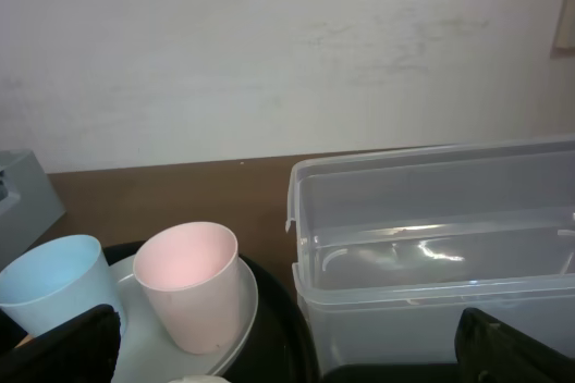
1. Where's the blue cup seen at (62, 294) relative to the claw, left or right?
left
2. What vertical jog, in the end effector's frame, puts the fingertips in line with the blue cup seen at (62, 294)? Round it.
down 9 centimetres
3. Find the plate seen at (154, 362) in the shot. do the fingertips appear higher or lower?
higher
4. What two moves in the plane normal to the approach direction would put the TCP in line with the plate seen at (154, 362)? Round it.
left 11 centimetres / down 17 centimetres
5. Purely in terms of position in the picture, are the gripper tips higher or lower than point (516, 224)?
lower
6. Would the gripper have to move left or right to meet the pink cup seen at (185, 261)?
left
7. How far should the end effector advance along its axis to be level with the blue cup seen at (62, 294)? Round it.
12 centimetres
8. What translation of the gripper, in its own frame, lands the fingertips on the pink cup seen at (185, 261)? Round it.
left 9 centimetres / down 10 centimetres / forward 17 centimetres
